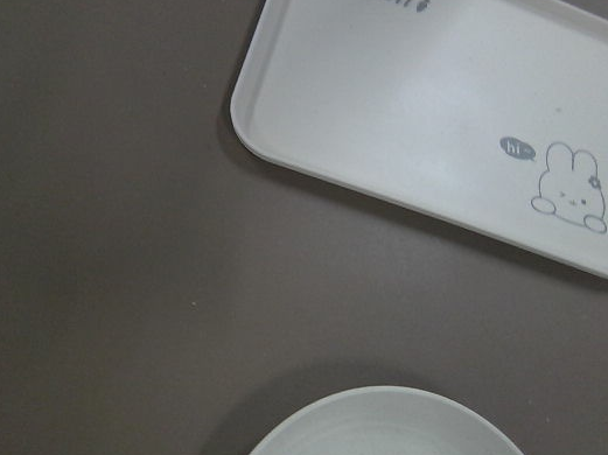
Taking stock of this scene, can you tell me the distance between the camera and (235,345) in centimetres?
30.4

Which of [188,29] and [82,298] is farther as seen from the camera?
[188,29]

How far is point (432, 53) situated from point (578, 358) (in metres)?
0.24

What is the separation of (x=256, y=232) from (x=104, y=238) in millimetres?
88

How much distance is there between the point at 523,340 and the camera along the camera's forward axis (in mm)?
348

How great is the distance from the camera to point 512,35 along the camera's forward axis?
0.44m

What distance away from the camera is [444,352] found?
0.33 m

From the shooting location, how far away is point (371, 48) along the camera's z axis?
0.40 m

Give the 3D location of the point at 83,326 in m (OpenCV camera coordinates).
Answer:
(-0.119, 0.053, 0.289)

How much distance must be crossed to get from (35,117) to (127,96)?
5.6 centimetres

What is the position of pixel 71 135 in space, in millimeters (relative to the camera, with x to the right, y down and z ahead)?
(-140, -55, 325)

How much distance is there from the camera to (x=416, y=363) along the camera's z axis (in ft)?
1.07

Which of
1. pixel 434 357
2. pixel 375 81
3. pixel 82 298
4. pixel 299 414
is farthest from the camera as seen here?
pixel 375 81

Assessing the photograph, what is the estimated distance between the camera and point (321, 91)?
0.38 metres

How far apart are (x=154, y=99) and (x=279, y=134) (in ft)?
0.27

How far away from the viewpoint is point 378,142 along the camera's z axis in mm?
372

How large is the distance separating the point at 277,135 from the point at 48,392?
20.1 centimetres

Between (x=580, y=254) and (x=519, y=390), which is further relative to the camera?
(x=580, y=254)

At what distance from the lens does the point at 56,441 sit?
26.7cm

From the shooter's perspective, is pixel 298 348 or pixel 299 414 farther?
pixel 298 348

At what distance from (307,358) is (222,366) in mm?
49

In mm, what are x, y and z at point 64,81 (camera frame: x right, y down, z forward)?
(-149, -91, 336)

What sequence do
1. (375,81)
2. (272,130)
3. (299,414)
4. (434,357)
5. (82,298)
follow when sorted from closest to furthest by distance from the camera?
(299,414) → (82,298) → (434,357) → (272,130) → (375,81)
